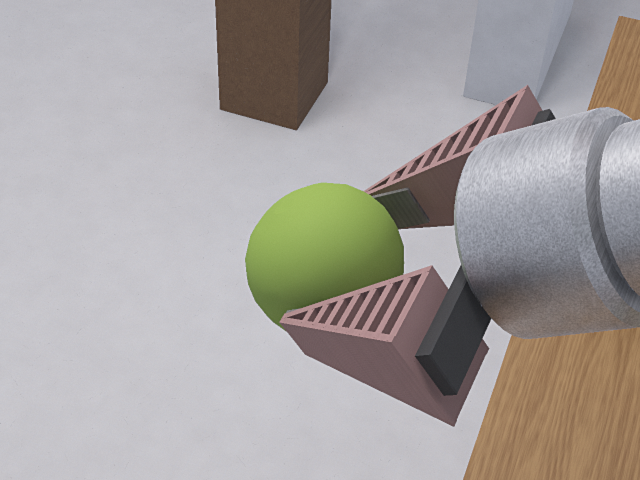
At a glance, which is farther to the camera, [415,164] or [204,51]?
[204,51]

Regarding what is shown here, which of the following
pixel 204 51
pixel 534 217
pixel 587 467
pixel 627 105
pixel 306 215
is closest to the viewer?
pixel 534 217

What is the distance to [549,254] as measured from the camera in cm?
31.5

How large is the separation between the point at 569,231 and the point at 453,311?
4.7cm

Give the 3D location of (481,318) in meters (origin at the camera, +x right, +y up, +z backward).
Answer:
(0.052, -0.026, -0.344)

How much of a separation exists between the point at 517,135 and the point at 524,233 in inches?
1.50

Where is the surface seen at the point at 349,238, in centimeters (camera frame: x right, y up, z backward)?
(1.1, 0.1, -38.9)

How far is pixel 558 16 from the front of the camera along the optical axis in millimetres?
2143

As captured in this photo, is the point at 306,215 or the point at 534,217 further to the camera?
the point at 306,215

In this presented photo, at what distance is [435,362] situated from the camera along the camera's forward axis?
32.3 centimetres

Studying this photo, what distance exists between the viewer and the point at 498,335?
1753 millimetres

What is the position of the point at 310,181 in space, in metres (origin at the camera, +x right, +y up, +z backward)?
(-0.018, 0.111, -2.007)

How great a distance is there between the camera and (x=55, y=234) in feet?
6.183

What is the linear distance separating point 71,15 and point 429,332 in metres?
2.193

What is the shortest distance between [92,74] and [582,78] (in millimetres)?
1040

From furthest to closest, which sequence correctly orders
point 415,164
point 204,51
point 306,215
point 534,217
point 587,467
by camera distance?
1. point 204,51
2. point 587,467
3. point 415,164
4. point 306,215
5. point 534,217

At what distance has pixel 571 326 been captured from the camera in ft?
1.092

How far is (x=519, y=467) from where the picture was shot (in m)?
0.653

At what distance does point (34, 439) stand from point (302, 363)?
1.400 ft

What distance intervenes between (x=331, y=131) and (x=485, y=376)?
0.653 meters

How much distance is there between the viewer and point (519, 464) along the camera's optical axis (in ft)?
2.148

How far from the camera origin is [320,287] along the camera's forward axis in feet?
1.271
